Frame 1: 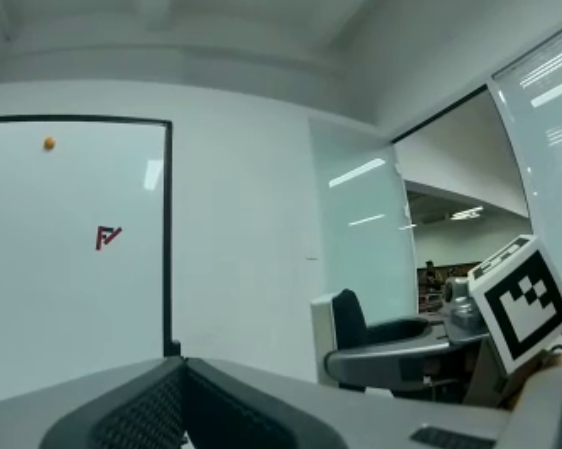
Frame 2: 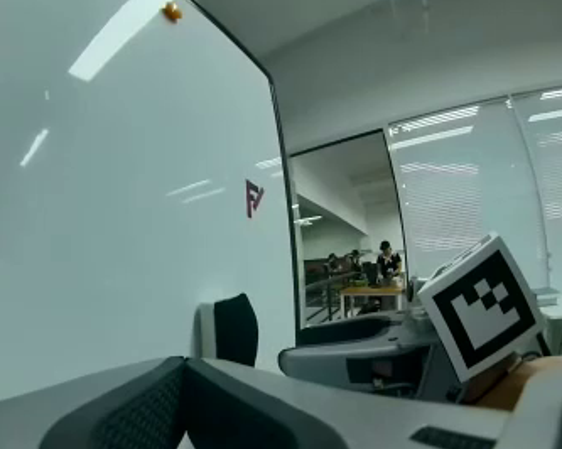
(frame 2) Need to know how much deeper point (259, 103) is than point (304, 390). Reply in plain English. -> Looks like 0.39 metres.
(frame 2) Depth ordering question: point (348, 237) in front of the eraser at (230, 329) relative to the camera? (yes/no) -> no
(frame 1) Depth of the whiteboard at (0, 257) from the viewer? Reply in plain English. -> Estimated at 0.33 metres.
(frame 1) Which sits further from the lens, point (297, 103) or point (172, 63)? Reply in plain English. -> point (297, 103)
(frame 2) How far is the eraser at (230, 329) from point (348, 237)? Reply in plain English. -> That's roughly 3.49 metres.
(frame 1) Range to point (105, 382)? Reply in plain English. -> Around 0.06 metres.
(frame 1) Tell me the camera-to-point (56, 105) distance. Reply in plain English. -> Around 1.05 metres.
